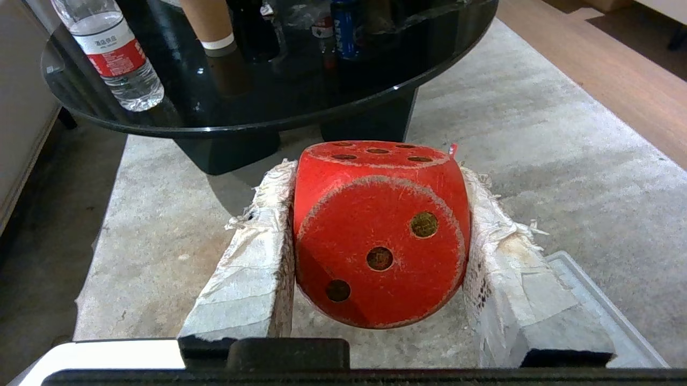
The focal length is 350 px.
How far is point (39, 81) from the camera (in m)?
0.996
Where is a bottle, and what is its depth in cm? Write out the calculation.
Position in the image: (92, 17)
Edge pixels: (90, 61), (133, 33)
Span in the image = sqrt((133 - 90)**2 + (61 - 33)**2) = 51 px
True span ~ 6.5 cm
Depth = focal length * true span / span in the image = 350 * 6.5 / 51 = 44.6 cm
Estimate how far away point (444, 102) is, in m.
1.147
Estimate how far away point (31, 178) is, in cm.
109.2
